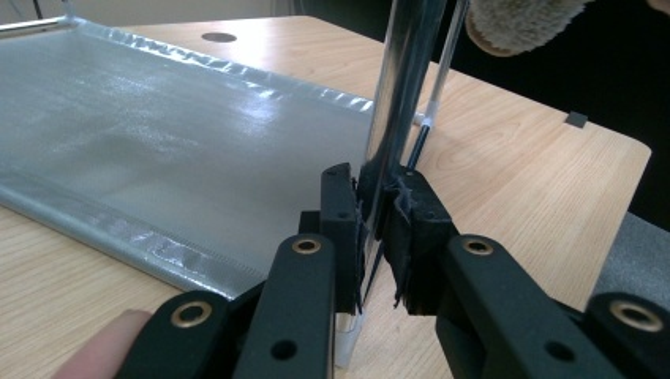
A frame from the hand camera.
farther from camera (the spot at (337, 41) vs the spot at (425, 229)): the spot at (337, 41)
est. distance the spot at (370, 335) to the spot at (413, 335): 2 cm
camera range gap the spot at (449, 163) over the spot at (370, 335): 13 cm
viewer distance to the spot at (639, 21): 78 cm
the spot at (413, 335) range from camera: 17 cm
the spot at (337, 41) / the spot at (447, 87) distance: 21 cm
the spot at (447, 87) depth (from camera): 45 cm
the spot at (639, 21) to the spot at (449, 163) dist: 85 cm
